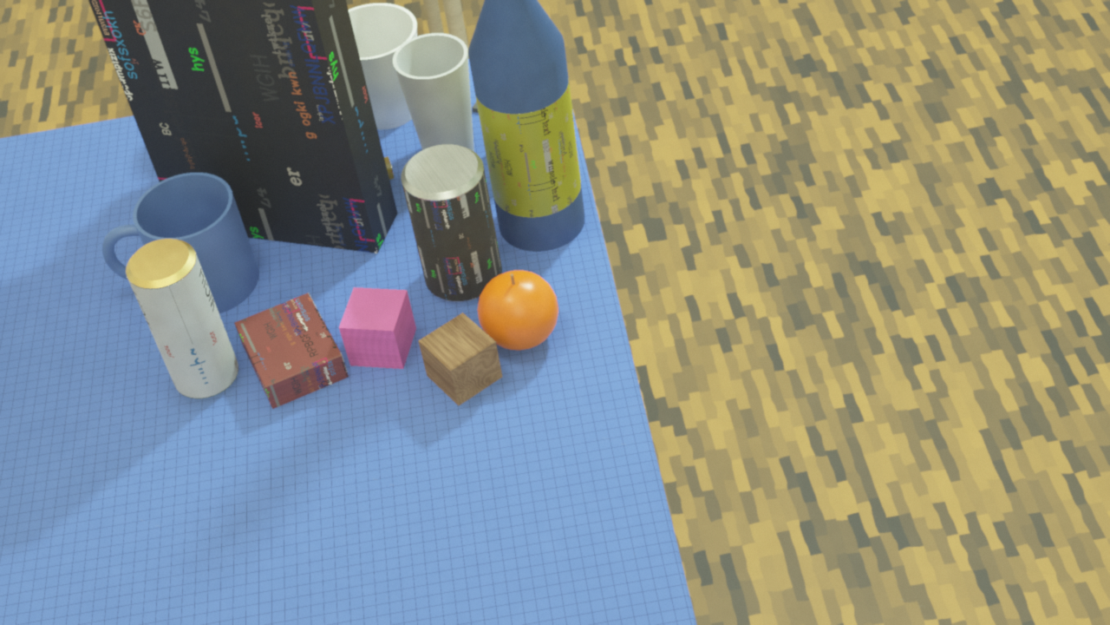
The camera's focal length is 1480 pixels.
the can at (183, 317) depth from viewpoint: 1.12 meters
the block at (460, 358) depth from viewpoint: 1.13 meters
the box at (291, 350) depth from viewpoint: 1.18 meters
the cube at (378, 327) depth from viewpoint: 1.16 meters
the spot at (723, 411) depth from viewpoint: 2.20 meters
